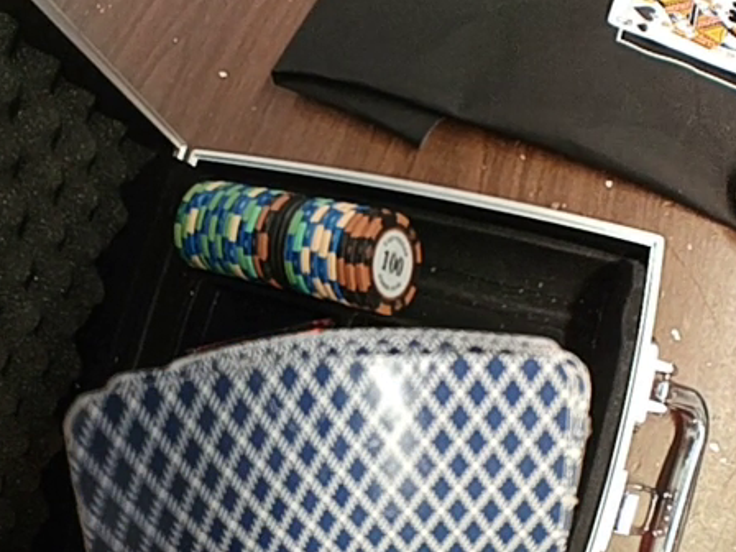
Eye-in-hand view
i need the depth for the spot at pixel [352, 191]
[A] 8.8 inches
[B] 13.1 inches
A
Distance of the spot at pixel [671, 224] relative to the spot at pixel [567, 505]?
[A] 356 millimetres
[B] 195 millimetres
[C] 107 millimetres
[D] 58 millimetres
B
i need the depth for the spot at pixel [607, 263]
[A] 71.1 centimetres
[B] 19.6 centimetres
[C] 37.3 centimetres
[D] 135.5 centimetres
B
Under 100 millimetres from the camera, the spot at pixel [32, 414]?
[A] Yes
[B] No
B
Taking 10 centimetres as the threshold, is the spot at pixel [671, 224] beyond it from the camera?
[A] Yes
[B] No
A
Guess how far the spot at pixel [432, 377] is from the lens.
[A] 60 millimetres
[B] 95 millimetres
A
